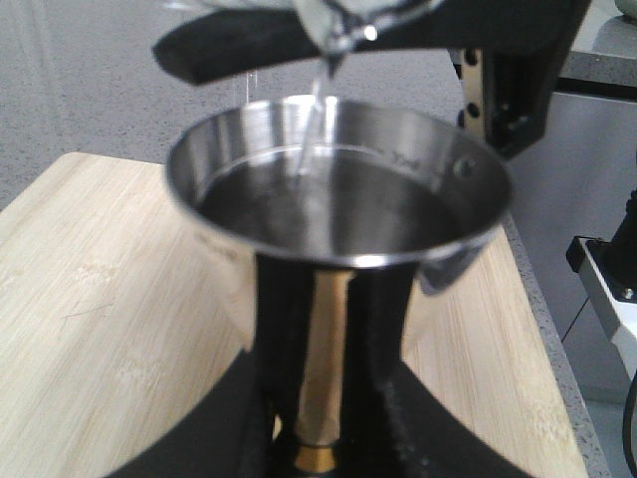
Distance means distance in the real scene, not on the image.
Q1. I want to know how far the spot at (503, 74) is from the spot at (79, 272). Use a full sentence.
A1. From the spot at (503, 74) to the spot at (79, 272) it is 20.1 centimeters.

Q2. I want to know how far the spot at (83, 428) is from the spot at (375, 26). Use a full sentence.
A2. From the spot at (83, 428) to the spot at (375, 26) it is 16.6 centimeters.

Q3. I want to know how far the spot at (262, 425) is from the spot at (367, 329). Use a full sentence.
A3. From the spot at (262, 425) to the spot at (367, 329) it is 2.1 centimeters.

Q4. Please tell me the depth of the spot at (83, 428) as seen from the camera. Use a full sentence.
A4. From the lens, the spot at (83, 428) is about 17.4 centimeters away.

Q5. Camera-to-spot at (99, 436) range? Use a full sentence.
A5. Seen from the camera, the spot at (99, 436) lies at a depth of 17.2 centimeters.

